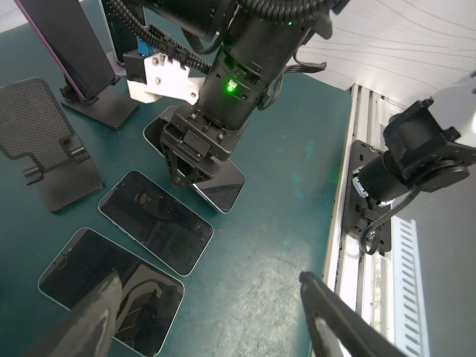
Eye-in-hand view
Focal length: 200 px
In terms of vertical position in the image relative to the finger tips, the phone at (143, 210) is further up.
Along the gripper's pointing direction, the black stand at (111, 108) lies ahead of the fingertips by 29.7 cm.
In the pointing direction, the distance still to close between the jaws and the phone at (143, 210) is 16.0 cm.
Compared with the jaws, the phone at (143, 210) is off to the left.
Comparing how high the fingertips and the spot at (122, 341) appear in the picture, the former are higher.
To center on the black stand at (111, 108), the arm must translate left.
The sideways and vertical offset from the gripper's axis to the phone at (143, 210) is 8.8 cm left and 7.8 cm down.
